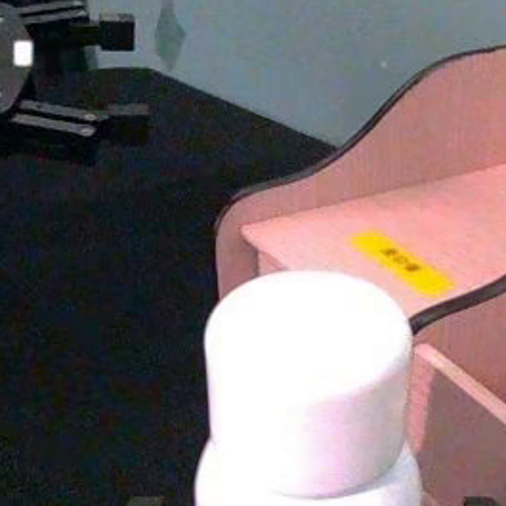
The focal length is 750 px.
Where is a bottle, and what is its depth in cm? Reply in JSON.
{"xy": [306, 491], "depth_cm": 12.5}
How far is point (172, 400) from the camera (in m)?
0.343
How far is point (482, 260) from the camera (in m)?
0.276
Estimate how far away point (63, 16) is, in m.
0.383
